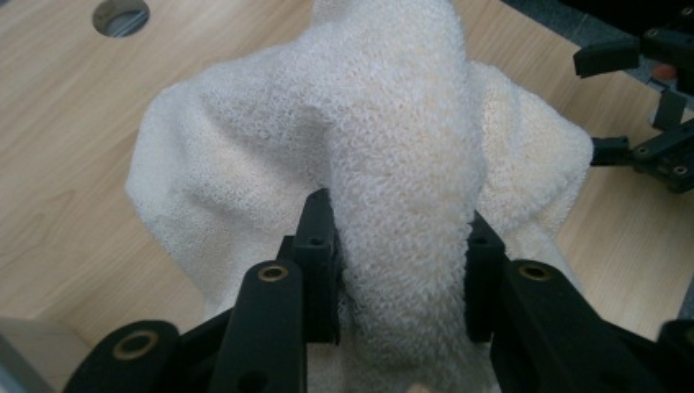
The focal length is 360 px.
Range to the towel at pixel (x=393, y=148)?
=> 80 millimeters
If you stretched a string from the towel at pixel (x=393, y=148) straight to the spot at (x=113, y=107), how long would it be?
=> 297 millimeters
Is the spot at (x=180, y=321) less than 120 millimeters from the camera?
=> No
If you measured from the camera, would the spot at (x=675, y=144) or the spot at (x=94, y=97) be closer?
=> The spot at (x=675, y=144)
quick q: the spot at (x=100, y=89) farther from cam than the spot at (x=334, y=256)?
=> Yes
What's the depth to the spot at (x=113, y=107)?
=> 289 millimeters
So how far away from us is the spot at (x=77, y=212) in this picture?
=> 260 millimeters
